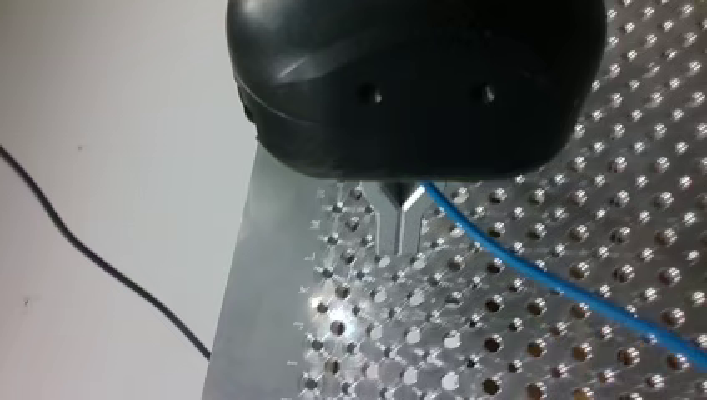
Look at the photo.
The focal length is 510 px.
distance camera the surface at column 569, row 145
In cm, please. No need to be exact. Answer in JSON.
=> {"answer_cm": 28}
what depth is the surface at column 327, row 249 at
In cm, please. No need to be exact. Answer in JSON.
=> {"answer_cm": 29}
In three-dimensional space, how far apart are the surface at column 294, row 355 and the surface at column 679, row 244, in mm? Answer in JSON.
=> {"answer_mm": 202}
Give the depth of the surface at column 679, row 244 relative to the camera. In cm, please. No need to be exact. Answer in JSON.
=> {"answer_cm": 25}
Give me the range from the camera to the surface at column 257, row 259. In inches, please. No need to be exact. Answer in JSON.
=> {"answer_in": 12}
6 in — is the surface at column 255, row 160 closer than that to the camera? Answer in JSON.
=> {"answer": false}
